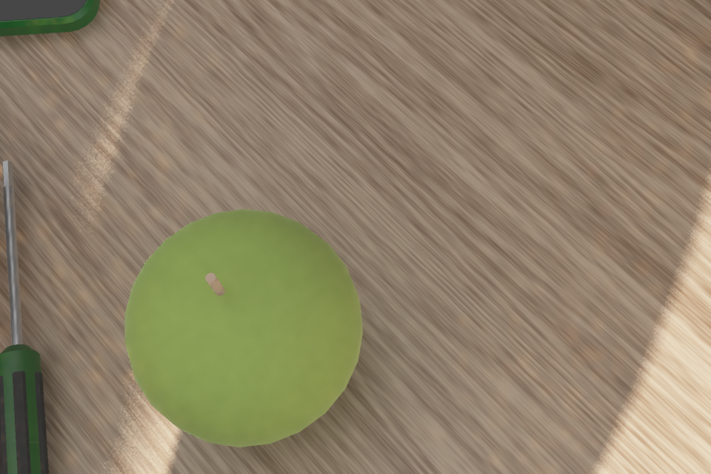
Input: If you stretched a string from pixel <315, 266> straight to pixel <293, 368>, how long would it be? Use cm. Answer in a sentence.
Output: The Euclidean distance from pixel <315, 266> to pixel <293, 368> measures 2.8 centimetres.
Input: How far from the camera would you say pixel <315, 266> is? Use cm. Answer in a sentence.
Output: The depth of pixel <315, 266> is 25.0 centimetres.
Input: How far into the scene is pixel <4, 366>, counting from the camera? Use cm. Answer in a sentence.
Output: The estimated depth of pixel <4, 366> from the camera is 28.9 centimetres.
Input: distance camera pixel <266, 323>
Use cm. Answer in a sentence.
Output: Relative to the camera, pixel <266, 323> sits at a depth of 23.8 centimetres.
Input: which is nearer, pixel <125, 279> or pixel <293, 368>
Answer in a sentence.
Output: Comparing pixel <125, 279> and pixel <293, 368>, the smaller distance from the camera belongs to pixel <293, 368>.
